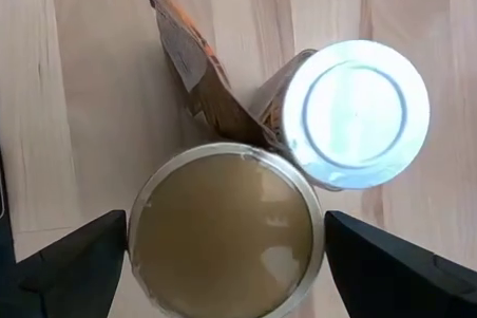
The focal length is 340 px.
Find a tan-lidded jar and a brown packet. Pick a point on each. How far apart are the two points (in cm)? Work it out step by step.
Tan-lidded jar: pixel (227, 231), depth ≈ 9.8 cm
Brown packet: pixel (239, 131), depth ≈ 11.4 cm
Offset in the image plane ≈ 3.1 cm
Depth offset = 11.4 - 9.8 = 1.6 cm
Total distance = √(offset in the image plane² + depth offset²) = √(3.1² + 1.6²) = 3.5 cm
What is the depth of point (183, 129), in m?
0.208
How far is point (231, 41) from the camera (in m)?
0.204
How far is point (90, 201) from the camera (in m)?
0.211
